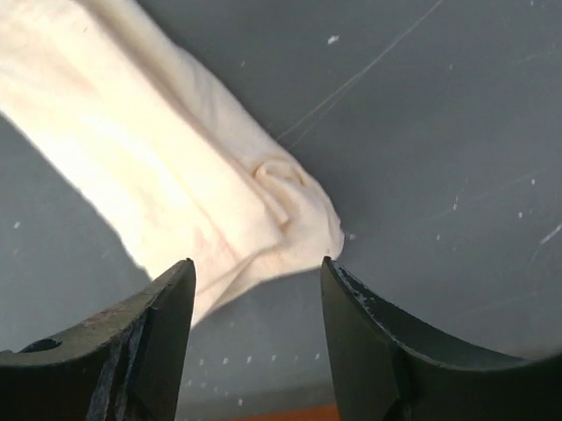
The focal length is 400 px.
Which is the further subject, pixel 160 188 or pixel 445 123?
pixel 445 123

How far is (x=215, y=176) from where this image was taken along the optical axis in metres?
0.203

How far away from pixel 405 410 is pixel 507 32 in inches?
9.38

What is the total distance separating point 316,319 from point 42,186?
0.182 meters

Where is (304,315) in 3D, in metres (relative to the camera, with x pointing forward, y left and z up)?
(0.249, -0.015, -0.066)

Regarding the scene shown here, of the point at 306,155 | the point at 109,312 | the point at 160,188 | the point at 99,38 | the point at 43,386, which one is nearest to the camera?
the point at 43,386

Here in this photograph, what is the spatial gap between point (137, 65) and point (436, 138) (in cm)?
16.9

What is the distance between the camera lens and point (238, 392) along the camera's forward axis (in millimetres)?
255

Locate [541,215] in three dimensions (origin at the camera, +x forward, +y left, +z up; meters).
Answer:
(0.250, -0.161, -0.003)

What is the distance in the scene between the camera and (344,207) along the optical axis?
24.0 cm

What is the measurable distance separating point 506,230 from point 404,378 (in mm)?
220

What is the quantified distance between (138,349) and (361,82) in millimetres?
194

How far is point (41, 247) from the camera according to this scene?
230 mm

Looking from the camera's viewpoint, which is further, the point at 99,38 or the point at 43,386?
the point at 99,38

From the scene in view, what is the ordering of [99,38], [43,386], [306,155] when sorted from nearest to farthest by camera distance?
[43,386] → [99,38] → [306,155]

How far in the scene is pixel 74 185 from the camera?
0.214 m

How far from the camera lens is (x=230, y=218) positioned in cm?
20.9

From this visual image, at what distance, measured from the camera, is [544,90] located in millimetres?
237

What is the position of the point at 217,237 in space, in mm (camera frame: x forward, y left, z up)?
(216, 34, -14)

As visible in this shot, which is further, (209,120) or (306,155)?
(306,155)

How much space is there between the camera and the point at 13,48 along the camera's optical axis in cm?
18.7

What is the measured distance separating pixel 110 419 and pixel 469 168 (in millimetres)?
233

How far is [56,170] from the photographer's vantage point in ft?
0.733
